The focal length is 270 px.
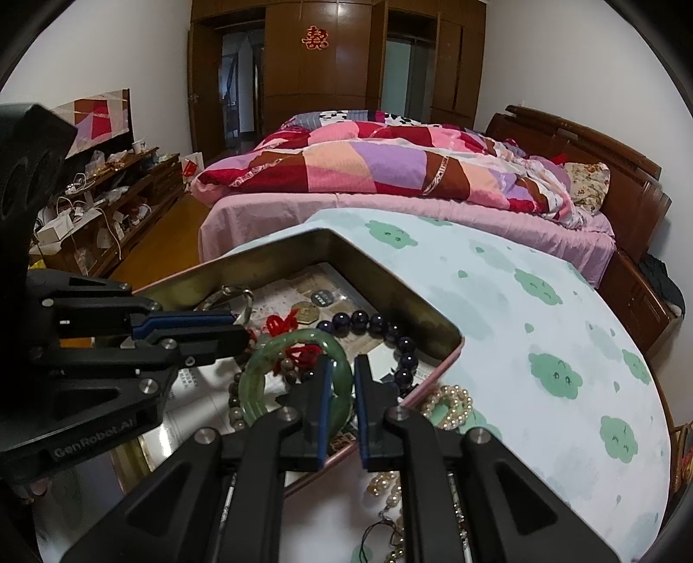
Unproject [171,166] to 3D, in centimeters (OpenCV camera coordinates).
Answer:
(-133.5, -103.9, 163.7)

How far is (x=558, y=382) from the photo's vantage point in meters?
0.160

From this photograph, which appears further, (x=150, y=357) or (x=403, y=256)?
(x=403, y=256)

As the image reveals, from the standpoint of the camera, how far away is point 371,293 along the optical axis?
0.689ft

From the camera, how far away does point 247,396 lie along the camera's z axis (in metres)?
0.124

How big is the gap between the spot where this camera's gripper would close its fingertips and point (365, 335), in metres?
0.071

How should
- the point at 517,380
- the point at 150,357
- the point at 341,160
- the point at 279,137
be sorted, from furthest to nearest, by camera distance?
the point at 279,137 → the point at 341,160 → the point at 517,380 → the point at 150,357

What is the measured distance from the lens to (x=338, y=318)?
0.192m

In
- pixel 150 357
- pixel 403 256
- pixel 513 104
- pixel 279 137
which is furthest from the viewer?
pixel 513 104

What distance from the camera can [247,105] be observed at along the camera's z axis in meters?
3.569

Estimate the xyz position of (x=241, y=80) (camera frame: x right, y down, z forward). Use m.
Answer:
(-1.645, -3.640, 3.169)

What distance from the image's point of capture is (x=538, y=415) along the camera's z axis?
14.3 centimetres

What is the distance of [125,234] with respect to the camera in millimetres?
1264

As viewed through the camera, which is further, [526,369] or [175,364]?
[526,369]

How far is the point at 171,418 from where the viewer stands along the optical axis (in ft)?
0.417

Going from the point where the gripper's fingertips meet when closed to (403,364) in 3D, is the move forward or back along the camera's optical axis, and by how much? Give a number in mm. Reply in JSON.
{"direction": "forward", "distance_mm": 39}

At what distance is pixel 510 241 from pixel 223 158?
3731mm

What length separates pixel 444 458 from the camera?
6.3cm

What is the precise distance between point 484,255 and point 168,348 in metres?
0.321

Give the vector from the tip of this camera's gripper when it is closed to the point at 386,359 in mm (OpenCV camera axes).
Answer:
(33, 9, 53)

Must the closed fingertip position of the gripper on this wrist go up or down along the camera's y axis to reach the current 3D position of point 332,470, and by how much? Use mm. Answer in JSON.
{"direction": "down", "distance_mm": 61}

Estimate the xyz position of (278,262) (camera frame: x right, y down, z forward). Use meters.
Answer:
(-0.049, -0.027, 0.215)

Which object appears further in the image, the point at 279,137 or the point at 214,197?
the point at 279,137

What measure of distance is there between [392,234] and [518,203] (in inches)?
35.43

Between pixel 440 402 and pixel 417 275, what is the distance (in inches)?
5.25

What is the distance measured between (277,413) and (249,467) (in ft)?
0.079

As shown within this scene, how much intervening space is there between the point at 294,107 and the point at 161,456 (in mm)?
3326
